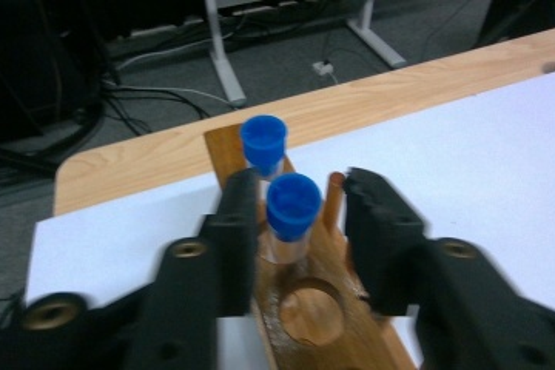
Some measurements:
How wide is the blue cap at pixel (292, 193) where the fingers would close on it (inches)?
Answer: In reality, the blue cap at pixel (292, 193) is 0.5 inches wide.
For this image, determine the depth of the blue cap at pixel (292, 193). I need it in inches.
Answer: Seen from the camera, the blue cap at pixel (292, 193) lies at a depth of 3.3 inches.
